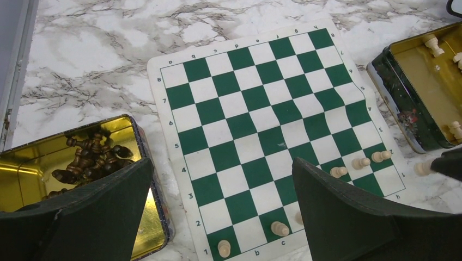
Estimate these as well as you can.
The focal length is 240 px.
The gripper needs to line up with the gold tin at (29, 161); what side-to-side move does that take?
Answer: Left by 26.0 cm
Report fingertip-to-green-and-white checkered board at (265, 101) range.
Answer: Approximately 23.7 cm
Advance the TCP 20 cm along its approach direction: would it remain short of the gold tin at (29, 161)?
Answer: No
